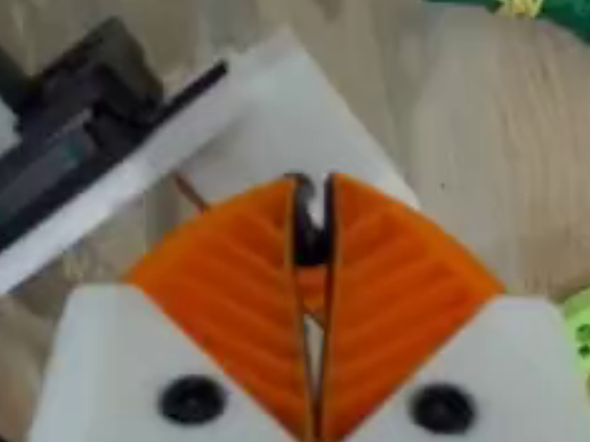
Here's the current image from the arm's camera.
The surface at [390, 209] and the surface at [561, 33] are 23.8 cm apart.
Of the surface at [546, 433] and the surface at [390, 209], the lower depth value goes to the surface at [546, 433].
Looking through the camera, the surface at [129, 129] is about 19.2 cm away.
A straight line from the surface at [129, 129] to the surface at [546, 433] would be 10.3 cm long.
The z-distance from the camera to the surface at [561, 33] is 38.4 cm.
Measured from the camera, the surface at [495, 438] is 13.7 cm away.
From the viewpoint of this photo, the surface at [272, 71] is 19.9 cm away.
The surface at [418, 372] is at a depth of 15.0 cm.
